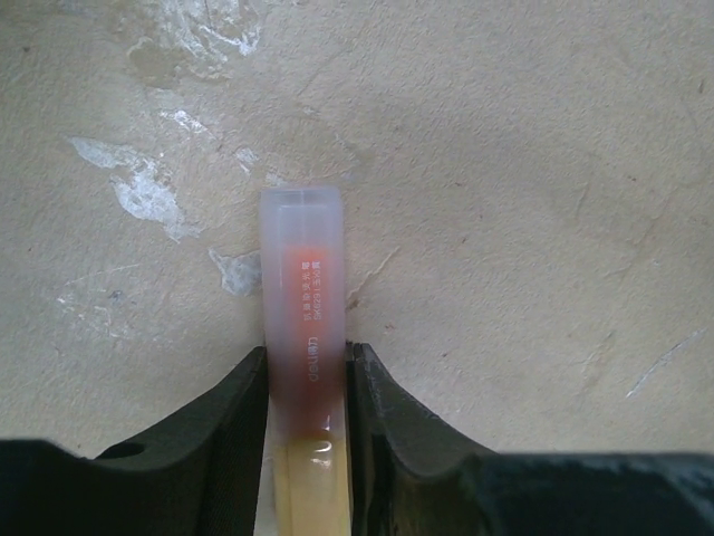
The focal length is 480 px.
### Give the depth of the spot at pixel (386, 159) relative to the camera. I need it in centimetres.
14.2 cm

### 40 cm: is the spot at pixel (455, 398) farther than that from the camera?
no

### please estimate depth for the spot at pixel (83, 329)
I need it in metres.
0.140 m

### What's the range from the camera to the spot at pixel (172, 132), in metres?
0.132 m

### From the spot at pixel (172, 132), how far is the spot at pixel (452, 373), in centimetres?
11.5 cm

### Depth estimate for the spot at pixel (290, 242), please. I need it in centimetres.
13.0 cm

